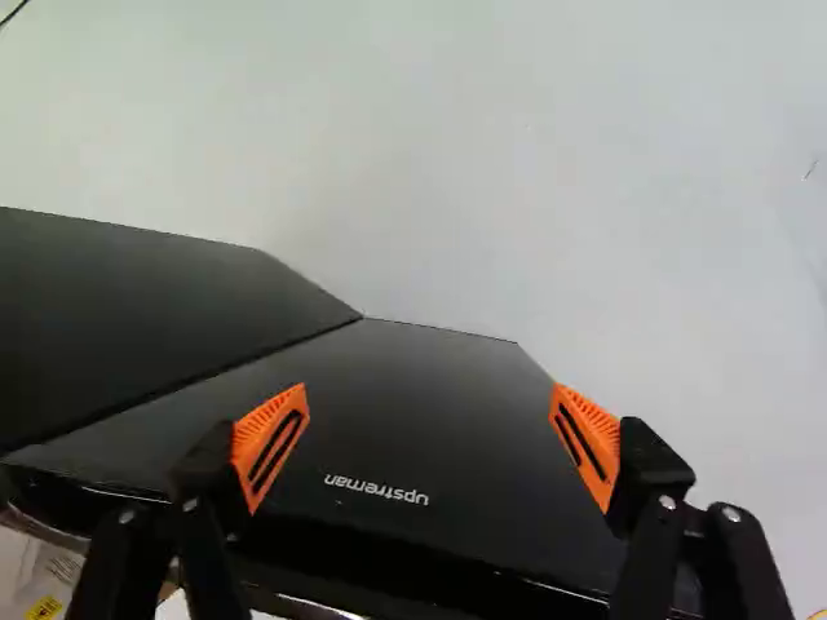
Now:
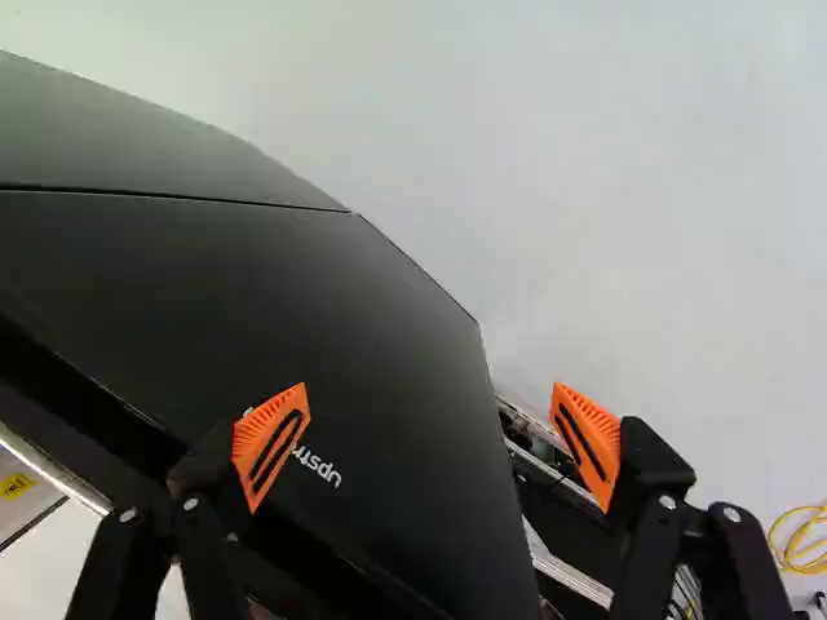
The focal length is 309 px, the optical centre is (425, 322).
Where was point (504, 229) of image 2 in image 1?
[500, 332]
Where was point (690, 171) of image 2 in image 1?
[664, 284]
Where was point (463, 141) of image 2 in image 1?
[461, 259]
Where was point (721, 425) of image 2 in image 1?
hidden
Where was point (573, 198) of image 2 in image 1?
[560, 306]
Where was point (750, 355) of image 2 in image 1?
[746, 451]
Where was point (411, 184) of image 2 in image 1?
[416, 293]
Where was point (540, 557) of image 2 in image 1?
out of view
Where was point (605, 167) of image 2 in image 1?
[587, 281]
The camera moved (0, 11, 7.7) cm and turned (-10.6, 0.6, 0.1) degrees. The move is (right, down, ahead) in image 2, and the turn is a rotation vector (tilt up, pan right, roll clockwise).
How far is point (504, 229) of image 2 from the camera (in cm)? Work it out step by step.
Same point in image 1: (500, 332)
Lens distortion: small
Corrected for the turn = (500, 332) rotated by (10.6, -0.6, -0.1) degrees = (497, 274)
Shift in y = 274 - 229 = 45 px
Pixels from centre = 274 - 322 = -48 px
Depth = (focal length * move down - pixels from centre * move ahead) / shift = (309 * 11 - (-48) * 7.7) / 45 = (3399 - (-369.6)) / 45 = 3768.6 / 45 = 83.7 cm
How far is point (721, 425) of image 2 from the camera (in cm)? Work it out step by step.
Same point in image 1: hidden, so can't triangulate
Depth by eye: about 93.6 cm
